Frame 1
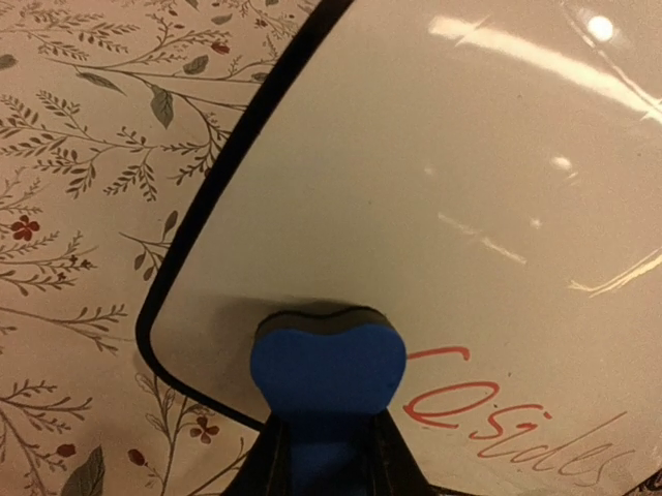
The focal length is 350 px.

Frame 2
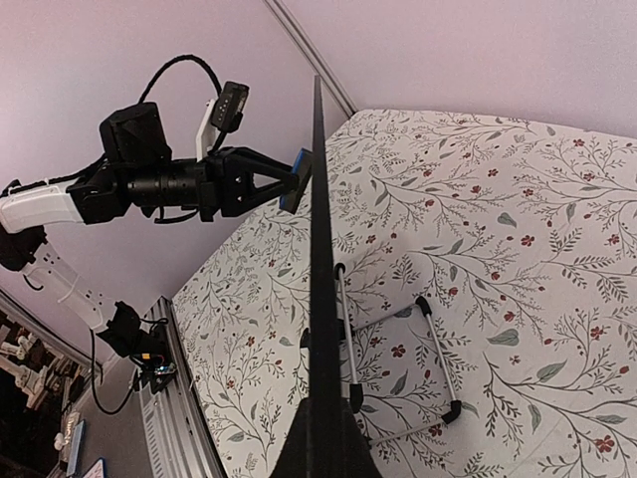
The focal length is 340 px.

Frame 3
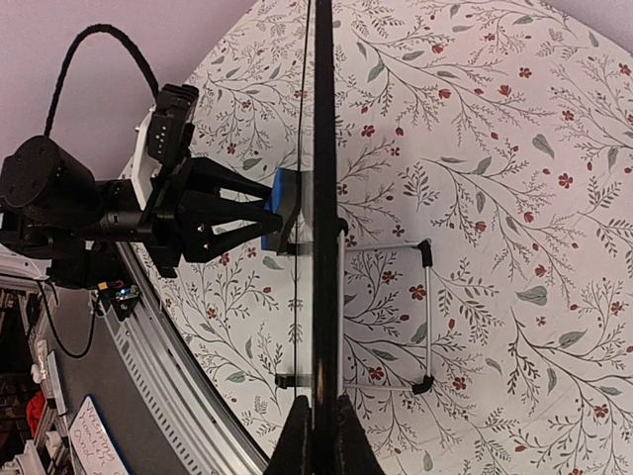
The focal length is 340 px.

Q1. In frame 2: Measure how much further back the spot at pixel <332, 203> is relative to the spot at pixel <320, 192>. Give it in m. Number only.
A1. 0.525

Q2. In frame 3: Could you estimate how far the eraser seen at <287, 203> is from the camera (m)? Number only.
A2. 0.255

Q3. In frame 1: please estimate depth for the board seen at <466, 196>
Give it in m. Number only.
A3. 0.083

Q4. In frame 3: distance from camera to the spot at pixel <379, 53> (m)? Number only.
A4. 0.407

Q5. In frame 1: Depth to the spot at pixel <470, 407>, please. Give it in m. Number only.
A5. 0.117

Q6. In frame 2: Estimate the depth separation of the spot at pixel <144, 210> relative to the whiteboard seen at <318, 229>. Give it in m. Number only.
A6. 0.283

